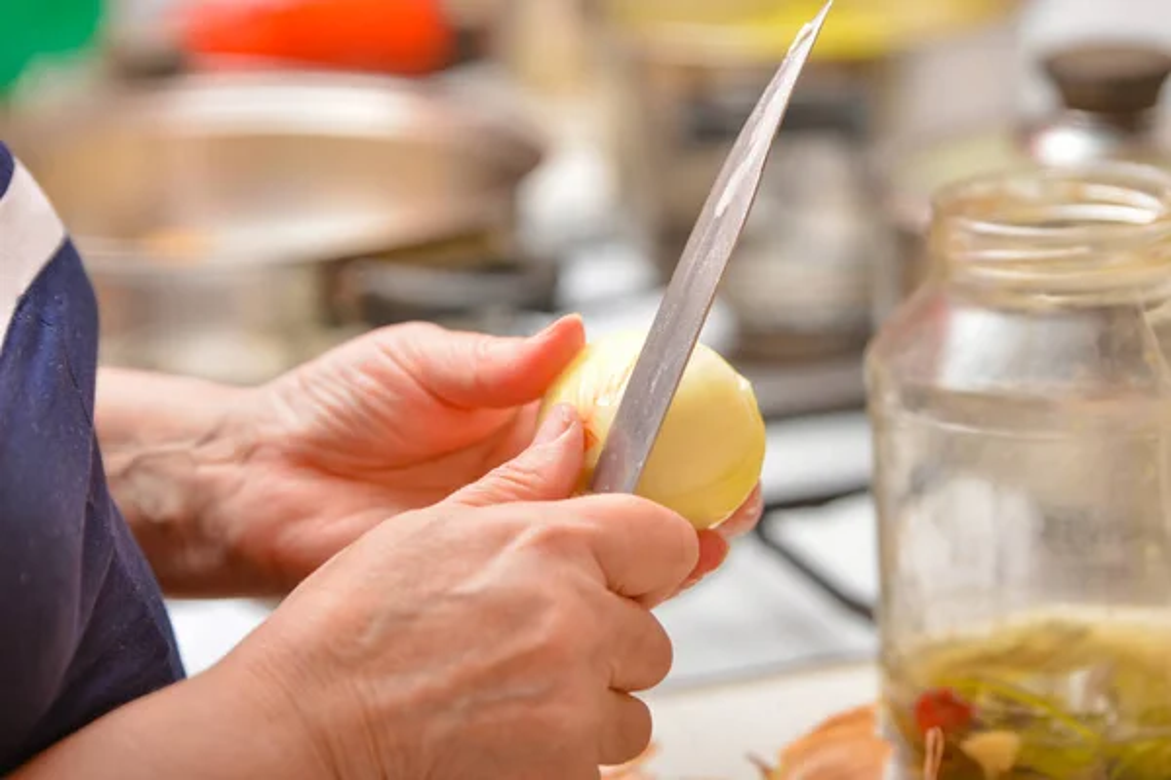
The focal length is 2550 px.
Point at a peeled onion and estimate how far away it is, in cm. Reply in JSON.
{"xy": [687, 435], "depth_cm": 80.7}
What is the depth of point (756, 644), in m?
1.111
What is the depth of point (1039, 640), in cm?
88.3
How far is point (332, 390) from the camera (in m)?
0.919
